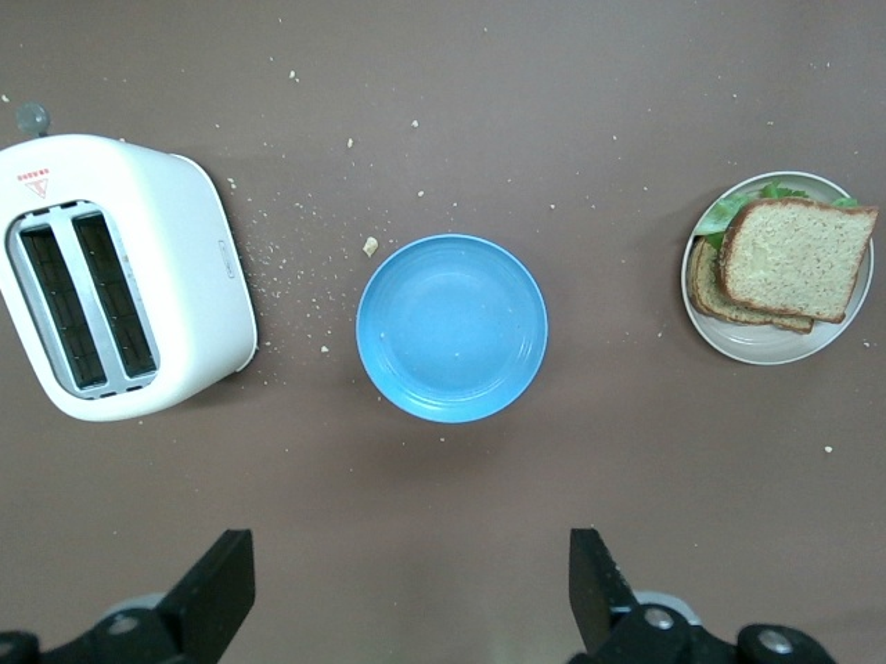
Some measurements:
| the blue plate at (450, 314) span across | 196 millimetres |
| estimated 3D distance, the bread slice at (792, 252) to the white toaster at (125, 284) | 592 millimetres |
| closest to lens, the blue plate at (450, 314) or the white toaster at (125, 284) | the white toaster |
